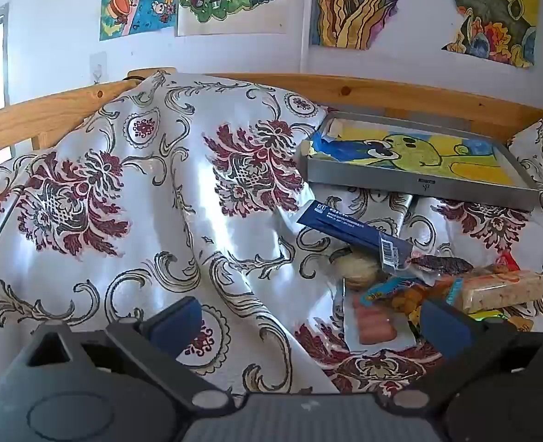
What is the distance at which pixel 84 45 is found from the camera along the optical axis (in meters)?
0.749

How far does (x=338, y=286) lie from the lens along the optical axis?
0.355 metres

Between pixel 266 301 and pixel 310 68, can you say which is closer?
pixel 266 301

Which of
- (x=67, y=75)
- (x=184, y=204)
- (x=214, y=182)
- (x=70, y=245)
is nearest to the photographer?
(x=70, y=245)

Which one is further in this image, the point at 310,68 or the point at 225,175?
the point at 310,68

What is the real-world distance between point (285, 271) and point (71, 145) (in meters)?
0.321

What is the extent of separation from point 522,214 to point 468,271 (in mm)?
157

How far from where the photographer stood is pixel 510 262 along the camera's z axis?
0.350 metres

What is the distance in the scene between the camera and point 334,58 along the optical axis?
66.2cm

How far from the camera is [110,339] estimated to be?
8.4cm

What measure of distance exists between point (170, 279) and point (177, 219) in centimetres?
7.8

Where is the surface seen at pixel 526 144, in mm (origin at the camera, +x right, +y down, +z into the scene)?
(463, -141, 488)

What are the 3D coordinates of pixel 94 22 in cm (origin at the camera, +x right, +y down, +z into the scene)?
(-49.1, -51.9, 71.7)

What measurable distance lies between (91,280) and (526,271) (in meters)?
0.449

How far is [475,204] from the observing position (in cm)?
41.8

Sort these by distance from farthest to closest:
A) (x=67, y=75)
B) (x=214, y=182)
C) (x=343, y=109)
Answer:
1. (x=67, y=75)
2. (x=343, y=109)
3. (x=214, y=182)

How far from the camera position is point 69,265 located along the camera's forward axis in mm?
269

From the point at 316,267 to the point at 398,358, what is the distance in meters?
0.141

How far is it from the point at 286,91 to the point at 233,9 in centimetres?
26.9

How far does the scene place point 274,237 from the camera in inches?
15.77

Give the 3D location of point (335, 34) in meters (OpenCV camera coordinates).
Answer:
(0.126, -0.393, 0.637)

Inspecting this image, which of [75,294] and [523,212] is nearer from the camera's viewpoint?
[75,294]

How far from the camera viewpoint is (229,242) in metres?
0.378
